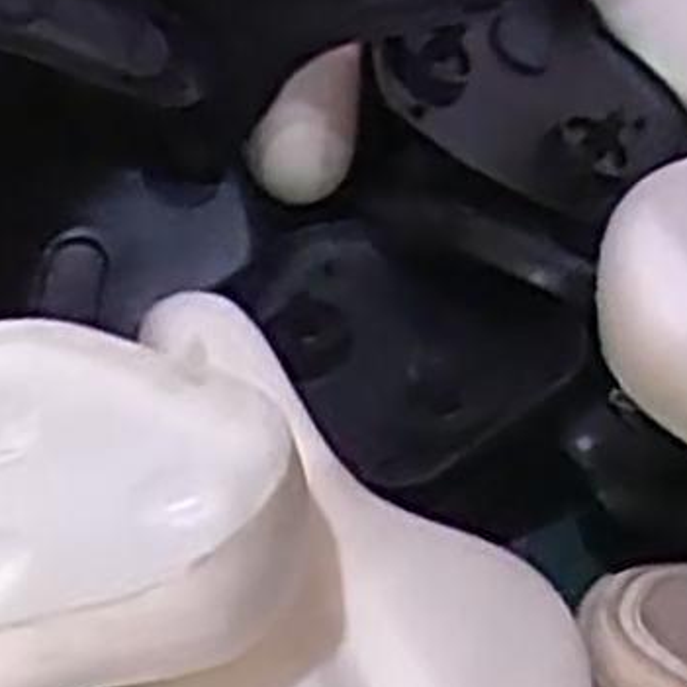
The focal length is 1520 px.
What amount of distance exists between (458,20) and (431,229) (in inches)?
3.80

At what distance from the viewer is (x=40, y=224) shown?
73.2 centimetres

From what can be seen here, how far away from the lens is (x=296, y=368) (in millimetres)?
718

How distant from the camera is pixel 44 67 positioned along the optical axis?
699 mm

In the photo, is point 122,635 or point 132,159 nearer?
point 122,635

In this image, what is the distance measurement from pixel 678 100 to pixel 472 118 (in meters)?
0.105

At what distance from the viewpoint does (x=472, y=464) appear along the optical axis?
0.641 meters

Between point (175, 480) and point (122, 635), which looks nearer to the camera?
point (122, 635)

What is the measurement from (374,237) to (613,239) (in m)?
0.135

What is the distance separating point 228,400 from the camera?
1.882 feet

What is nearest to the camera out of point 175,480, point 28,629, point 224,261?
point 28,629

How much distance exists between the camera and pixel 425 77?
69.7cm

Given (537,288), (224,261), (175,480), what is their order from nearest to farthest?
(175,480) < (537,288) < (224,261)

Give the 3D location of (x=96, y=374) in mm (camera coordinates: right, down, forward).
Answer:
(-98, 12, 602)

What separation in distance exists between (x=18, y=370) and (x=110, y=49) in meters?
0.178

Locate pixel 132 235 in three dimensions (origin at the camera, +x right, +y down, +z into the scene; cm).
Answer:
(-10.4, -5.3, 73.7)

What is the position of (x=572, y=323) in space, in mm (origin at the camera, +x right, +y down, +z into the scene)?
(97, -8, 648)

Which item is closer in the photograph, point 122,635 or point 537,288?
point 122,635

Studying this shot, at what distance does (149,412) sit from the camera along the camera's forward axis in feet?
1.916

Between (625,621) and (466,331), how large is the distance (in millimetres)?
142

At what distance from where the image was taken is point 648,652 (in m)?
0.597

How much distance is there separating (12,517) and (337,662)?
13.0 centimetres

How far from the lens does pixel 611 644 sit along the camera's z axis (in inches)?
23.82
